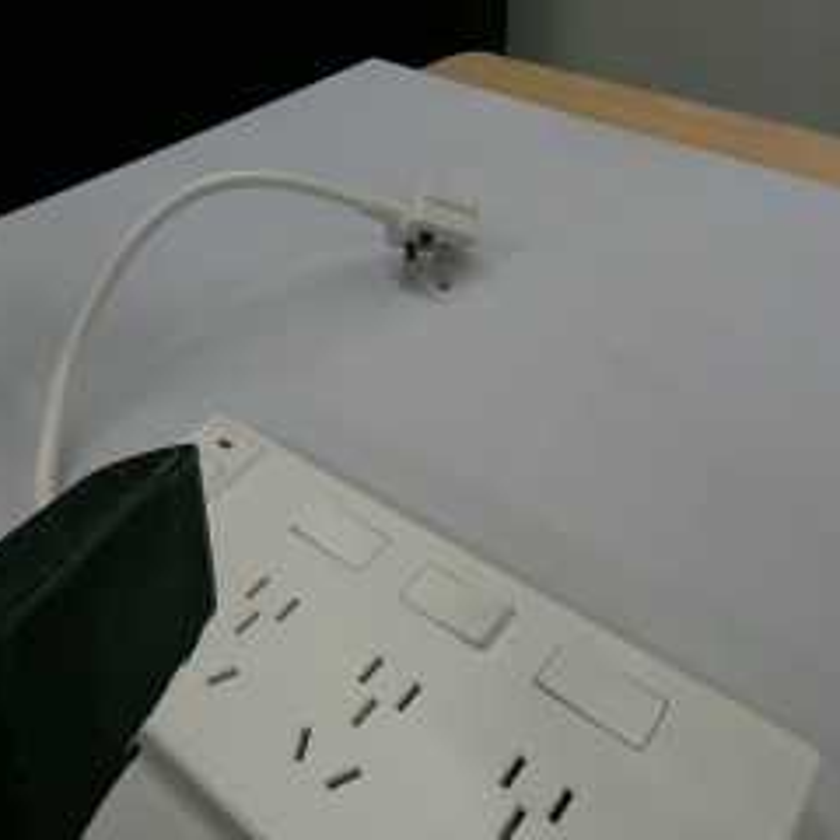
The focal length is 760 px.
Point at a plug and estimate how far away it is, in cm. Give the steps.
Location: (439, 218)
Edges: (382, 216), (464, 248)
Size in the image = sqrt((464 - 382)^2 + (248 - 216)^2) = 88 px
Real size ≈ 4.0 cm
Distance = focal length * real size / size in the image = 760 * 4.0 / 88 = 34.5 cm
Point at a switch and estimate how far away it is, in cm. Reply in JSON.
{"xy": [456, 603], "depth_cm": 20.0}
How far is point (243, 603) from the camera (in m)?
0.208
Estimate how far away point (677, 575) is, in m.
0.228
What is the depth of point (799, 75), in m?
1.330
